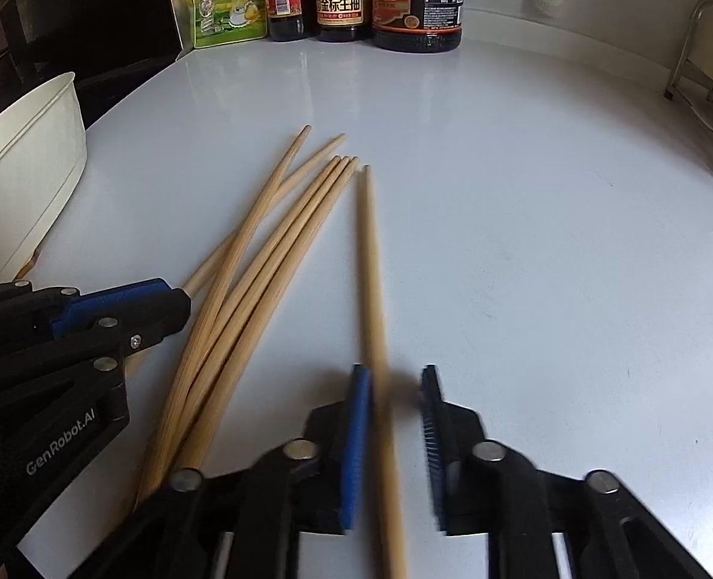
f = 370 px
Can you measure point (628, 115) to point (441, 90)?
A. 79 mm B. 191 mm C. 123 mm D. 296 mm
B
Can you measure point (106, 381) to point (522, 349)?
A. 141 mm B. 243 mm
A
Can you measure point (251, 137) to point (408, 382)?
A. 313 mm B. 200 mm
B
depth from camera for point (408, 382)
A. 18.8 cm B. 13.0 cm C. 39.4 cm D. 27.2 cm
B
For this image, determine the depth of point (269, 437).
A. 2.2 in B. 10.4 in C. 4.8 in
C
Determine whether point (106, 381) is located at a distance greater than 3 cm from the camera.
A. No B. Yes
B
